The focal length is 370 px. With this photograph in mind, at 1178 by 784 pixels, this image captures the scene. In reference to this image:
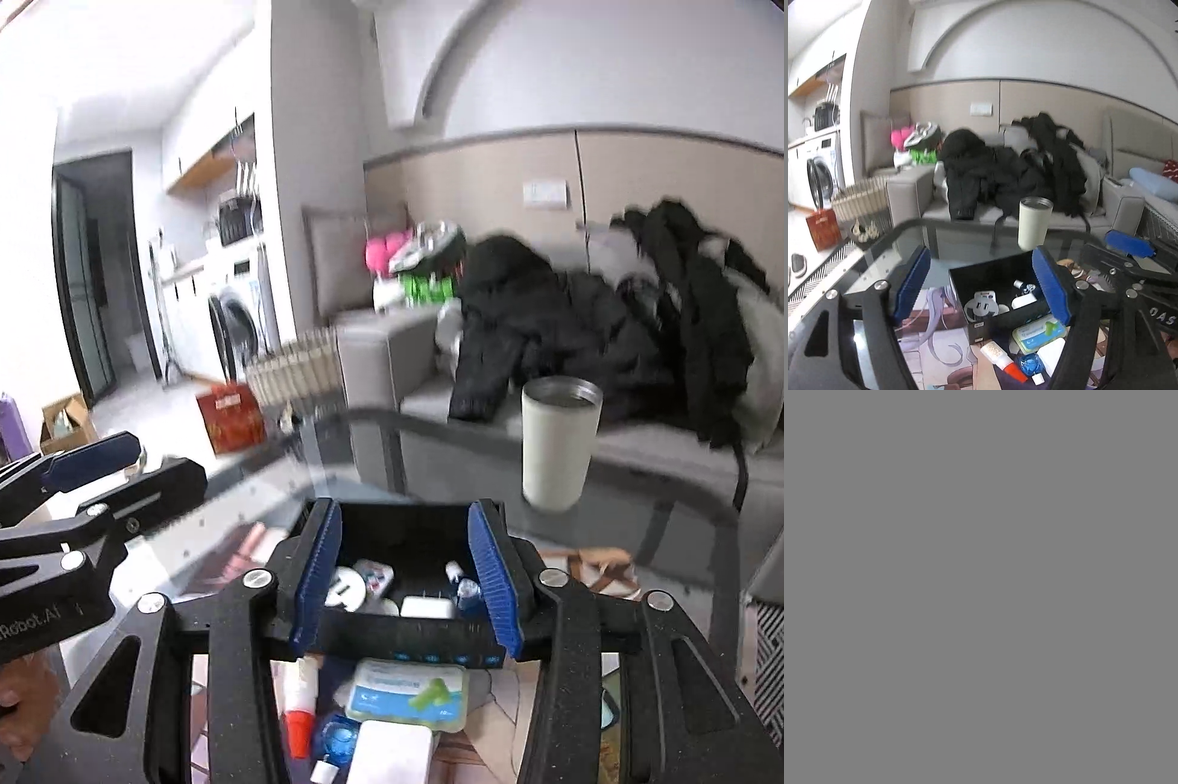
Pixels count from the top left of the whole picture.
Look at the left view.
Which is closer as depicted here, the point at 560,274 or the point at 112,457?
the point at 112,457

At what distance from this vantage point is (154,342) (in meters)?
2.592

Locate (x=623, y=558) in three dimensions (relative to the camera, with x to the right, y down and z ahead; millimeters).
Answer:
(219, 154, 273)

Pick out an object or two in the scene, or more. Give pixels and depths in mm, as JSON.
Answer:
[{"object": "earplug case", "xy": [405, 693], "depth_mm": 183}]

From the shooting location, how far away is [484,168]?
1266 millimetres

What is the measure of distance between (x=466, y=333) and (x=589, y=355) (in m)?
0.358

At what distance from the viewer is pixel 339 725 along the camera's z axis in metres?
0.166

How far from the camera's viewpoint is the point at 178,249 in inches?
102.22

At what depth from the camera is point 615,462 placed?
0.426 metres

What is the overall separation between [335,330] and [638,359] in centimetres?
106.8

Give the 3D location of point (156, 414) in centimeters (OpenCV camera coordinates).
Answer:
(-156.1, 11.8, 210.0)

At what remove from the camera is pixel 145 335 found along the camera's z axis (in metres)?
2.570

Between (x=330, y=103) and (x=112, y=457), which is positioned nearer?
(x=112, y=457)

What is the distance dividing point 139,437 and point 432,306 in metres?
1.794

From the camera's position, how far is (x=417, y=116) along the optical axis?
1.305 m

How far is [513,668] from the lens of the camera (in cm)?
20.1

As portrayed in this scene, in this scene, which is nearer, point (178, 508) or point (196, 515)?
point (178, 508)

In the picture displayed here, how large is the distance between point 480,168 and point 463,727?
63.69 inches
